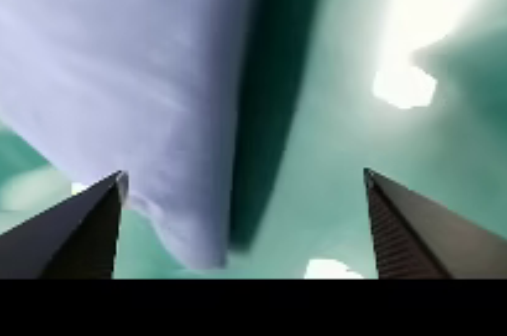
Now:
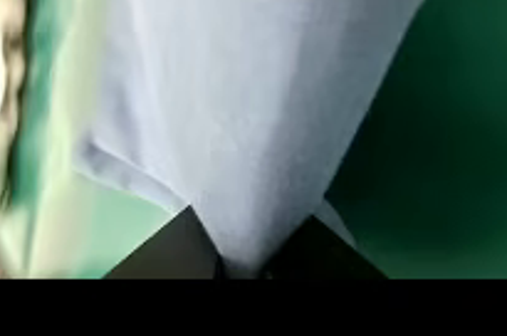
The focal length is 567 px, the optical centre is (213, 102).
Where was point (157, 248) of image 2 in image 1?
on the gripper
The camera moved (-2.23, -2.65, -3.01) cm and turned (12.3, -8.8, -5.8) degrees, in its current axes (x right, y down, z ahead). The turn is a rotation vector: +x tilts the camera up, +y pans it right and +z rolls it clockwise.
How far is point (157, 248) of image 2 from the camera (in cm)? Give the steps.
Same point in image 1: it moves with the camera, so can't triangulate
Depth ~ 11.7 cm
